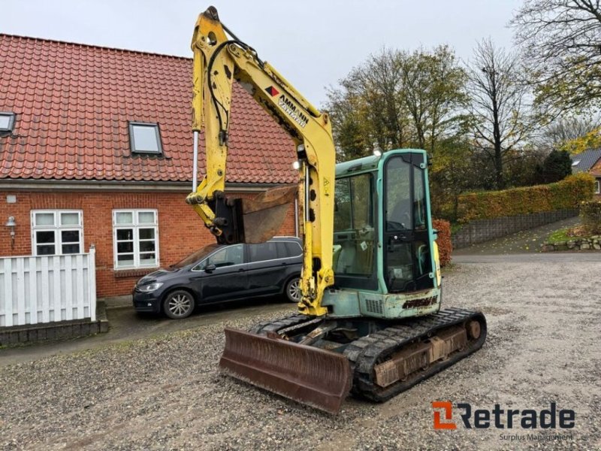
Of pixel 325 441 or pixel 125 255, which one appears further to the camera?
pixel 125 255

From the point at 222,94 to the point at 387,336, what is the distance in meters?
3.07

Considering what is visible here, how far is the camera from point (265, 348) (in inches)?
187

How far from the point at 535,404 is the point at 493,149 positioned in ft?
83.0

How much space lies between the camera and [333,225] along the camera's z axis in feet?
17.9

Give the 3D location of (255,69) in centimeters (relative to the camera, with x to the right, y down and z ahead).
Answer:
(-48, -168, 459)

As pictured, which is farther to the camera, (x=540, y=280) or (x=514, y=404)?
(x=540, y=280)

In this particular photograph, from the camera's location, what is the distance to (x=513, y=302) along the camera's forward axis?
28.6 feet

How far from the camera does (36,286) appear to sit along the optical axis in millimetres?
7652

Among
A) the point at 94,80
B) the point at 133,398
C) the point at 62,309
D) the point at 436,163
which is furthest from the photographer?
the point at 436,163

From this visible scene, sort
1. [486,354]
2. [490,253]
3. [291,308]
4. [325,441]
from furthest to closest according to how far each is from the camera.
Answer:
[490,253] > [291,308] > [486,354] > [325,441]

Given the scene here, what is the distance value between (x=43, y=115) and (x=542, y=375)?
41.2ft

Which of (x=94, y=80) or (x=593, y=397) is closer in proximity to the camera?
(x=593, y=397)

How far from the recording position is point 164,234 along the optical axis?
37.6 feet

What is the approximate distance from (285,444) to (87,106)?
11.7 meters

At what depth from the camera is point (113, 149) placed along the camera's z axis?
11352mm

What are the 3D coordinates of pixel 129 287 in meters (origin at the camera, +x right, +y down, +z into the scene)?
(-4.42, 1.60, 11.05)

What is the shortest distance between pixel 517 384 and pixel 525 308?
409 centimetres

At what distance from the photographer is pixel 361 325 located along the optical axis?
5266 mm

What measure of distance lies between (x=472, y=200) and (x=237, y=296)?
1679 cm

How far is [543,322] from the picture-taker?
707 cm

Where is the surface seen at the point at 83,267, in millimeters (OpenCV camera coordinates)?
(-4081, 782, 8016)

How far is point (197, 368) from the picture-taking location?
5.60 meters
